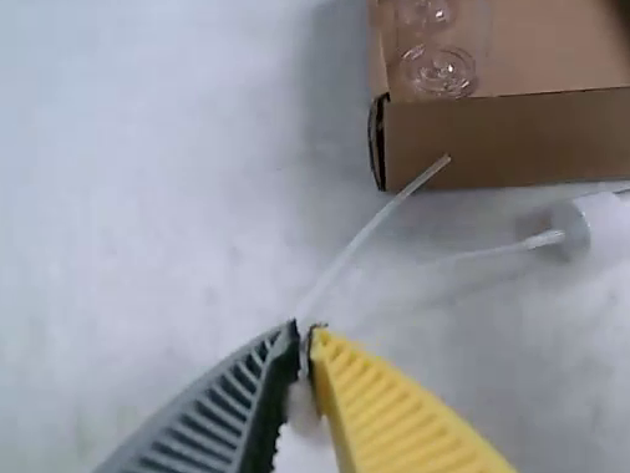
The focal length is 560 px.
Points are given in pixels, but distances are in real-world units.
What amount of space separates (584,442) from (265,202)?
0.152 meters

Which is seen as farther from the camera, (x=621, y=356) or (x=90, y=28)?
(x=90, y=28)

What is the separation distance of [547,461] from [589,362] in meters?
0.038

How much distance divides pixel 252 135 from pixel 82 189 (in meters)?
0.080

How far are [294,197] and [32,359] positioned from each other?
0.121 meters

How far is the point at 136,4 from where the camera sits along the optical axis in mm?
321

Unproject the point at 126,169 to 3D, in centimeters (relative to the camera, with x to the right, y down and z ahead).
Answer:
(-8.7, -3.1, 26.2)

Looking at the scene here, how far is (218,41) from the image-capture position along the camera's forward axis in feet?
0.996

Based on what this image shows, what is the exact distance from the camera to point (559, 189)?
23.2 cm

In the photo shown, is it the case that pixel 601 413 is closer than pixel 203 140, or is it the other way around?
pixel 601 413

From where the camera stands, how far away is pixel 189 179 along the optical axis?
0.258 metres

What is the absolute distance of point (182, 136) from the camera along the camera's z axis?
0.893 ft

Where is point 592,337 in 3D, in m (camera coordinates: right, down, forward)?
(0.098, 0.036, 0.201)

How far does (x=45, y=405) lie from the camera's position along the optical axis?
20.8cm

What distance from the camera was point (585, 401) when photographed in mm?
192

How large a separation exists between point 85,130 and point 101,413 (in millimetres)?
140

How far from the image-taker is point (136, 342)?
0.218 meters

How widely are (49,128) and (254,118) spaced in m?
0.101

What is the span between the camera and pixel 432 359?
20.1 centimetres

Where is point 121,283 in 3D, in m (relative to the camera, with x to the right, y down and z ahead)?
(-0.078, 0.019, 0.231)
